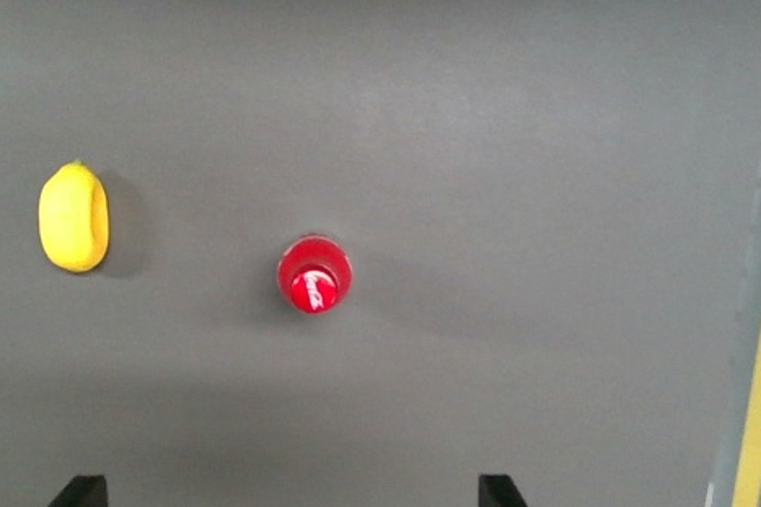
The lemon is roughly 5 centimetres across.
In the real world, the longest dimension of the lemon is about 9 centimetres.
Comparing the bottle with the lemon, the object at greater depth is the lemon.
